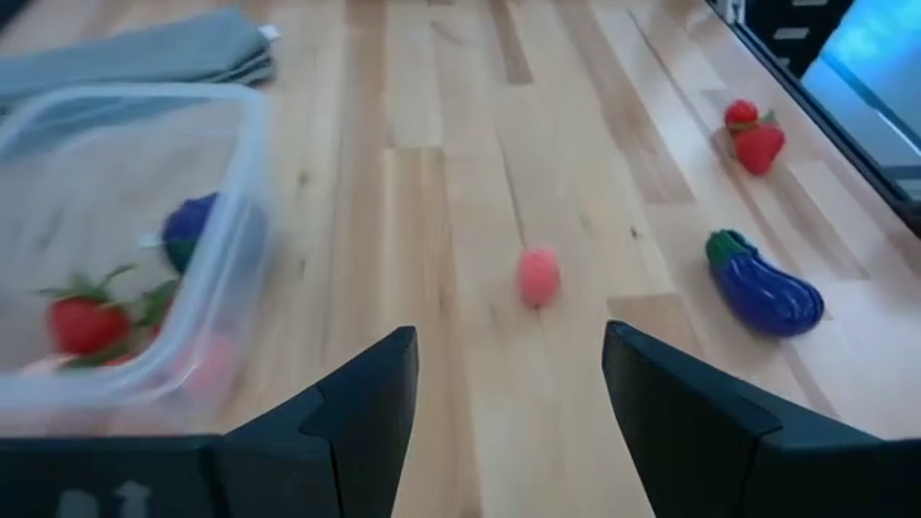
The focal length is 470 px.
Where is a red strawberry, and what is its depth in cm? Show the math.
Location: (759, 143)
Endpoints: (754, 129), (769, 169)
Span in pixels = √((769 - 754)² + (169 - 129)²) = 43 px
True span ≈ 3.2 cm
Depth = focal length · true span / span in pixels = 470 · 3.2 / 43 = 35.0 cm
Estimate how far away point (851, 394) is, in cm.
24.8
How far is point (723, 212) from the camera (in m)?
0.327
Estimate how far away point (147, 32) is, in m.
0.424
